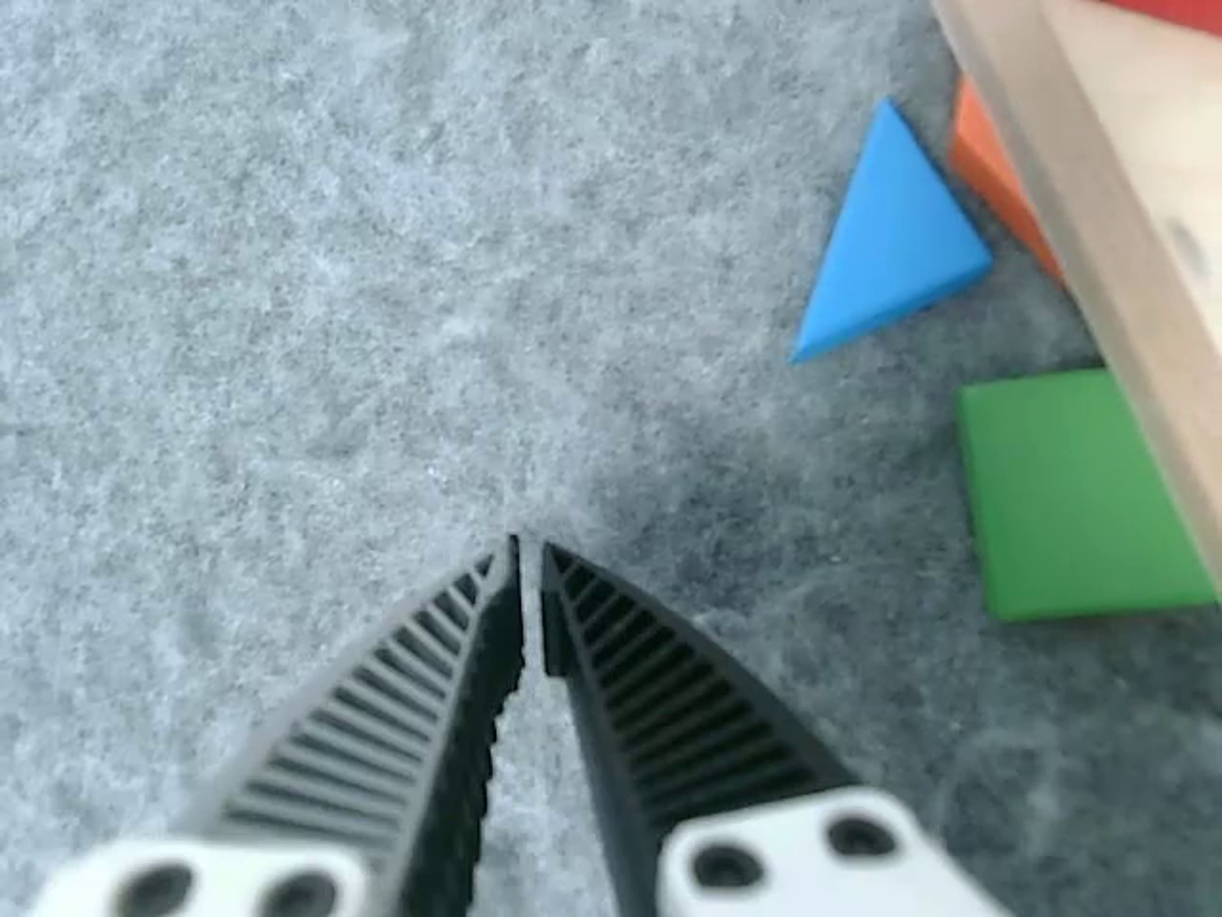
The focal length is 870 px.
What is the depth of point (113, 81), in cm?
17.7
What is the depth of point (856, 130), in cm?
13.9
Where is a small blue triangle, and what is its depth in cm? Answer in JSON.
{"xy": [905, 249], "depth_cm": 12.8}
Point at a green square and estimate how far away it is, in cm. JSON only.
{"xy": [1079, 530], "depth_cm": 11.0}
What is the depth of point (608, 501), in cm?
14.2
